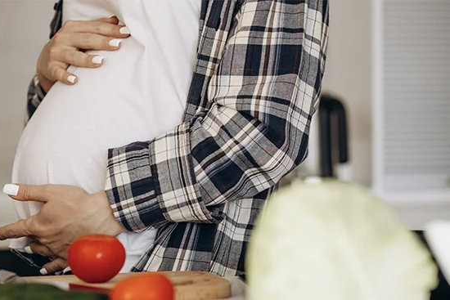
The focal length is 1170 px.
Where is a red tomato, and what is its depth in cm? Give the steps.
Position in the image: (96, 257)
Edge pixels: (68, 260), (125, 255)
Size in pixels = sqrt((125 - 68)^2 + (260 - 255)^2) = 57 px
Actual size: about 6.8 cm
Depth = focal length * actual size / size in pixels = 1170 * 6.8 / 57 = 139.6 cm
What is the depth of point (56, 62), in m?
1.766
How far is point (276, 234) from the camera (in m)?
1.069
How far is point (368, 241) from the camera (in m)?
1.068
